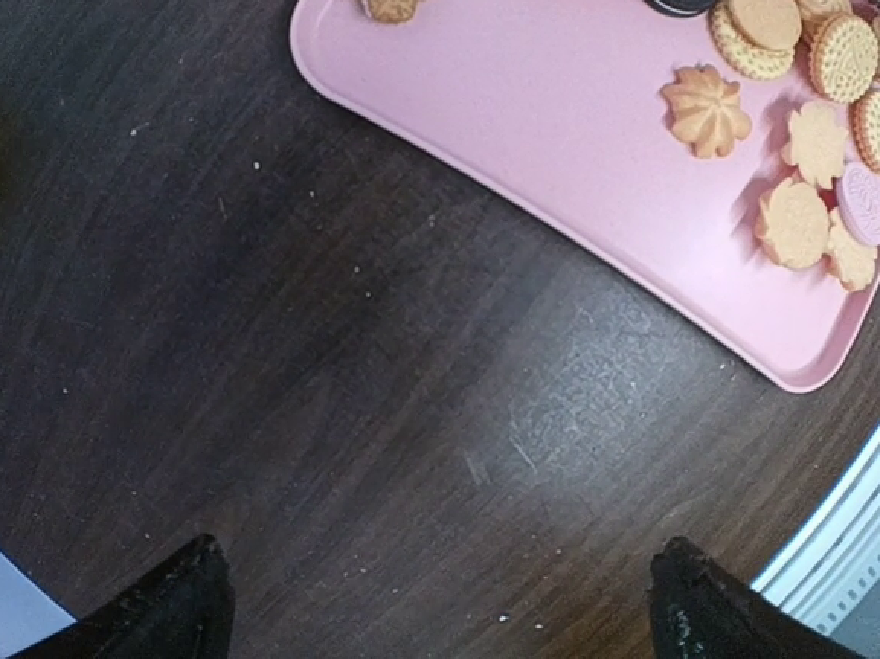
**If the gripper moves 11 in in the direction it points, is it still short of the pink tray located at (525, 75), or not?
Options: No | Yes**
No

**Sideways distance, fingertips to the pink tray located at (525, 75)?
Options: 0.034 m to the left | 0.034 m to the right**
0.034 m to the right

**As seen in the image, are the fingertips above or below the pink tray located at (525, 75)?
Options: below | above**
below

